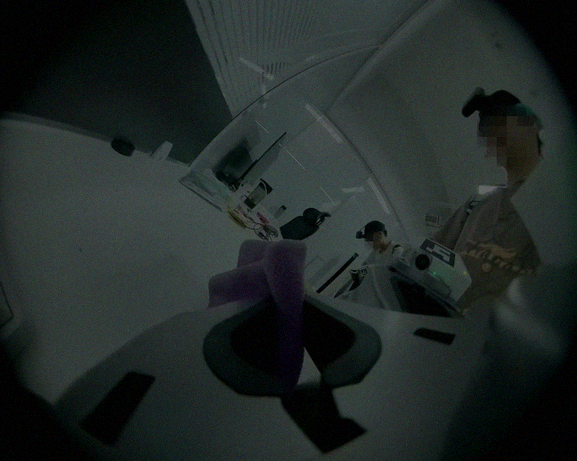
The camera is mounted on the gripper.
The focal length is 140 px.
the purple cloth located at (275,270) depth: 9 centimetres
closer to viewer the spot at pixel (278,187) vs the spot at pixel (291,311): the spot at pixel (291,311)
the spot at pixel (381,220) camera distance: 217 centimetres
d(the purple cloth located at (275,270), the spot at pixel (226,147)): 71 centimetres
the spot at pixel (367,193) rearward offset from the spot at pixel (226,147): 142 centimetres
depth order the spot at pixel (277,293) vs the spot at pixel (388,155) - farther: the spot at pixel (388,155)
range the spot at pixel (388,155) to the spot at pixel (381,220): 112 centimetres
